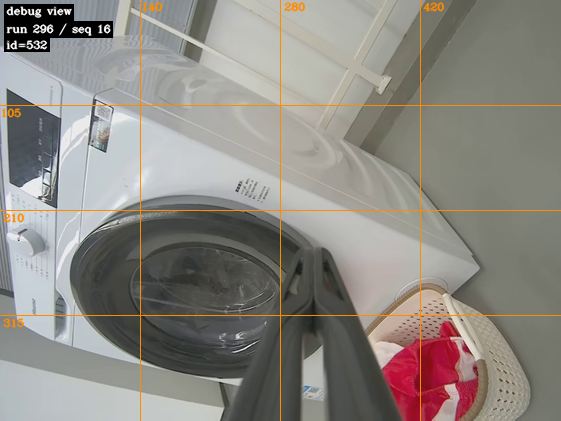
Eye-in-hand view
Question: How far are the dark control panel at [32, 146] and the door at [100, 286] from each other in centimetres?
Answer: About 24 centimetres.

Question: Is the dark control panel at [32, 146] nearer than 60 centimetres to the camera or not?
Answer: Yes.

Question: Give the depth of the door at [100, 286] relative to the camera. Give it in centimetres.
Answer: About 51 centimetres.

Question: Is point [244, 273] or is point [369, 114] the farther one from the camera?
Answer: Point [369, 114].

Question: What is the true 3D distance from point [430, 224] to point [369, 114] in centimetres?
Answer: About 77 centimetres.

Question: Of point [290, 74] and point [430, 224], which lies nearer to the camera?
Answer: Point [430, 224].

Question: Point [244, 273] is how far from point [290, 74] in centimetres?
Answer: About 92 centimetres.

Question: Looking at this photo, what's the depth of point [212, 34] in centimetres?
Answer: About 112 centimetres.

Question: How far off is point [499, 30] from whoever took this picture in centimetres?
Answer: About 72 centimetres.

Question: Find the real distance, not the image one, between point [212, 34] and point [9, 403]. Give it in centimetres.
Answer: About 179 centimetres.

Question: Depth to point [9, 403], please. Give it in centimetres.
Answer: About 126 centimetres.

